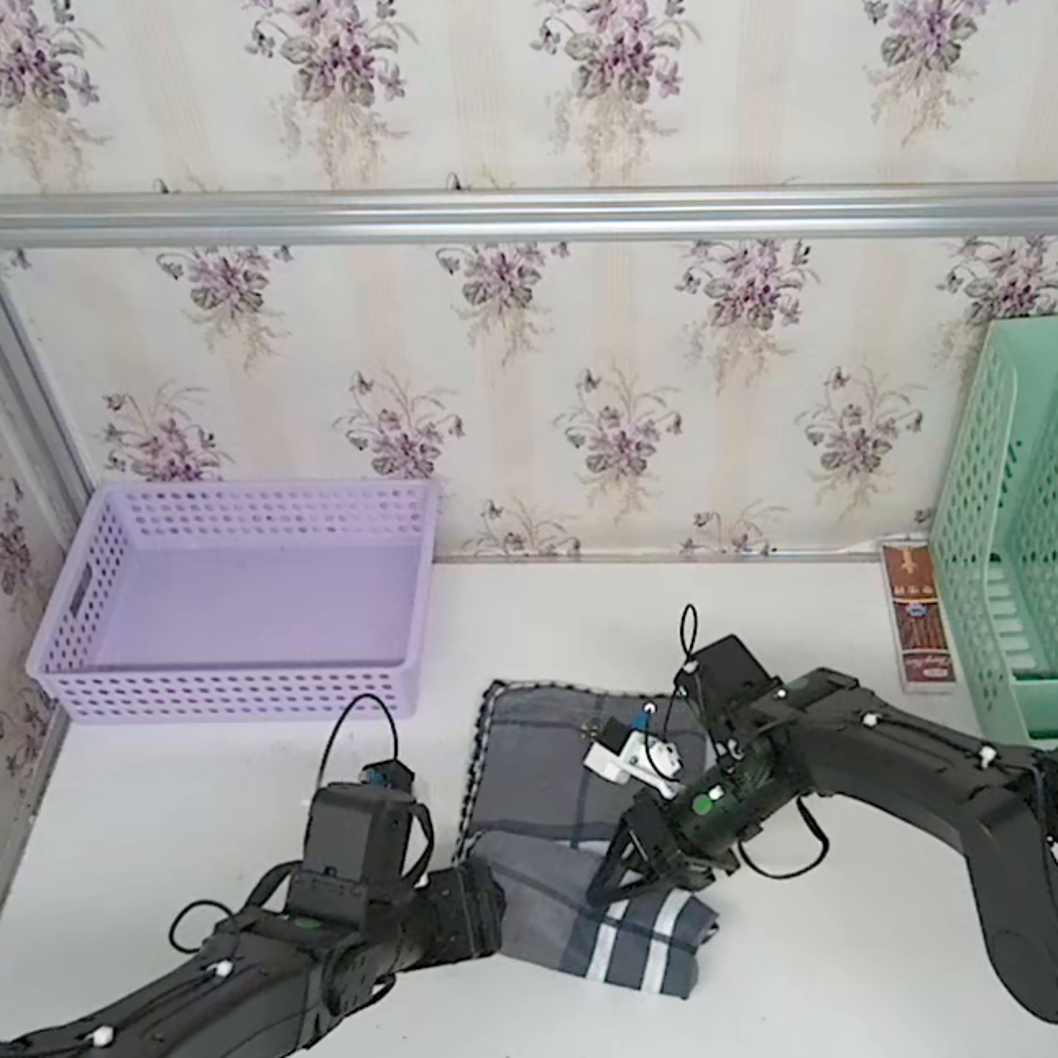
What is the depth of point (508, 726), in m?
1.087
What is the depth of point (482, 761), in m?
1.069
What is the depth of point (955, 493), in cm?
116.5
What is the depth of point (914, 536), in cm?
127.0
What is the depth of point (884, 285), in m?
1.059
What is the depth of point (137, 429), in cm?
114.3
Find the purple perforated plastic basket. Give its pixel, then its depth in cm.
(165, 588), 122.3 cm
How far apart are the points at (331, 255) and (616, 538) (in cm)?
39.6
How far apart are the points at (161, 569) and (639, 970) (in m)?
0.670
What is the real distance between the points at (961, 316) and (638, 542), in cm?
39.1
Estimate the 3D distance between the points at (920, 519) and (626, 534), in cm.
30.7
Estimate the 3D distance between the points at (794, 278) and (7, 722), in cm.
81.2
